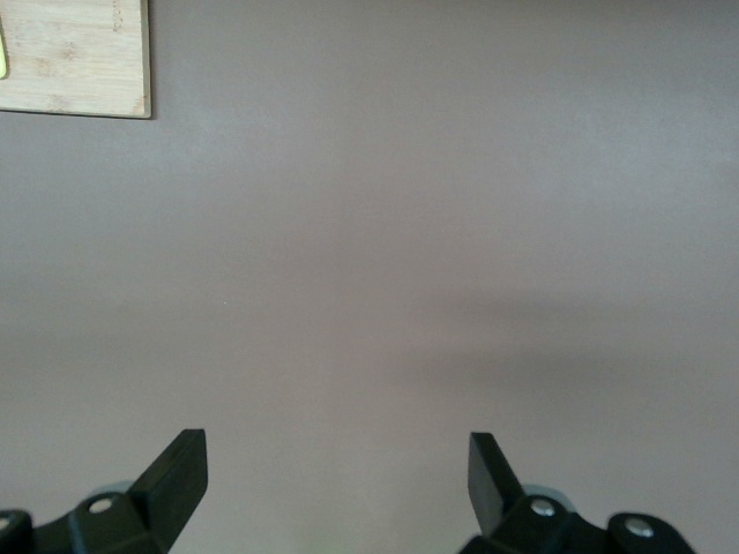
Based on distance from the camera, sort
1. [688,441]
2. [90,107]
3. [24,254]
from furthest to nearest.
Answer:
[688,441] → [24,254] → [90,107]

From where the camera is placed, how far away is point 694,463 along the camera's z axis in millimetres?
628

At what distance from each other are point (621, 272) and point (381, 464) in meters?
0.411

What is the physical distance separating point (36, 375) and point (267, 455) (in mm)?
322

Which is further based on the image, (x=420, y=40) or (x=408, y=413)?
(x=408, y=413)

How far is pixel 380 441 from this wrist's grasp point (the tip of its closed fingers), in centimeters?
47.9

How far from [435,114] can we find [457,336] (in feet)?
0.915

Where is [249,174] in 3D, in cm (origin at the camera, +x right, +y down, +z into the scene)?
(-14.8, -12.6, 54.1)

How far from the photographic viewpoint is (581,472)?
24.69 inches

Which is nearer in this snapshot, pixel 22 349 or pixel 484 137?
pixel 484 137

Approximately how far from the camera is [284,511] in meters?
0.632

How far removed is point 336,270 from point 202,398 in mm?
251

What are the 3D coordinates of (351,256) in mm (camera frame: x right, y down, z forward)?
(-26, -28, 563)

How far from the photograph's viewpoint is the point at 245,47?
0.512 m

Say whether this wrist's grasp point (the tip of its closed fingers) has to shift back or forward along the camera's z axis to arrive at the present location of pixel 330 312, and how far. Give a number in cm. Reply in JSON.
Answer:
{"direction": "forward", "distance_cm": 41.2}

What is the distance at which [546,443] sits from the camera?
2.026 ft

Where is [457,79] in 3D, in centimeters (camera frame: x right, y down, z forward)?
(10.1, -23.6, 52.4)

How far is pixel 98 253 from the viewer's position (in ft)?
1.820

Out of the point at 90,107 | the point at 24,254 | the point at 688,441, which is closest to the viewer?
the point at 90,107

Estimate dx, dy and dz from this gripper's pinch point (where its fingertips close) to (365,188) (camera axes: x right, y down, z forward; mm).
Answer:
(2, -170, 383)

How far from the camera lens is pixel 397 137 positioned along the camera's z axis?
21.10 inches

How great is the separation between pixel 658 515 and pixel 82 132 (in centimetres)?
92.6

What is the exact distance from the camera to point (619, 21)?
20.29 inches

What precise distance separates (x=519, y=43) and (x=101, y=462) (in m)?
0.765

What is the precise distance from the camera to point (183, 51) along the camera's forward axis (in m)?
0.512

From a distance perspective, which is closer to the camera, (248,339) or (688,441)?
(248,339)

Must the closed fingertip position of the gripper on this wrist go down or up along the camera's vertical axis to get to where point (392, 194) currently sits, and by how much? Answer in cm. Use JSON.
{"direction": "up", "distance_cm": 16.3}
